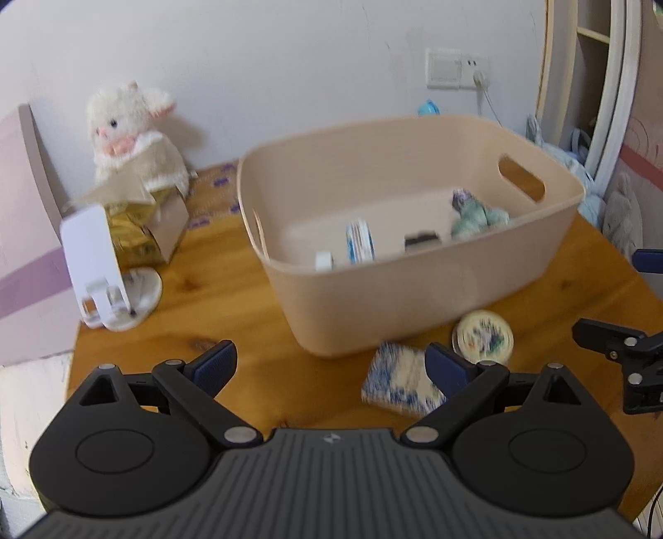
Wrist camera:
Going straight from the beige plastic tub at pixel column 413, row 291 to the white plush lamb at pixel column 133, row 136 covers 44 cm.
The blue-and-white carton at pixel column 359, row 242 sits 29 cm from the camera.
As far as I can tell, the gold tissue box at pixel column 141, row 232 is 32 cm from the camera.
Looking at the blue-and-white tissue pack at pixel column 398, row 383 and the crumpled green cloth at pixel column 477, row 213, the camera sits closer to the blue-and-white tissue pack.
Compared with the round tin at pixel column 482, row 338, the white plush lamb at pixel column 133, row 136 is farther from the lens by 13 cm.
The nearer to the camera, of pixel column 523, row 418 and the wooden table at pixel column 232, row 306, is pixel column 523, row 418.
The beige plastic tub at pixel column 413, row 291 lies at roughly 20 cm from the camera.
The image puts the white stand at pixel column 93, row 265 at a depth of 25 cm.
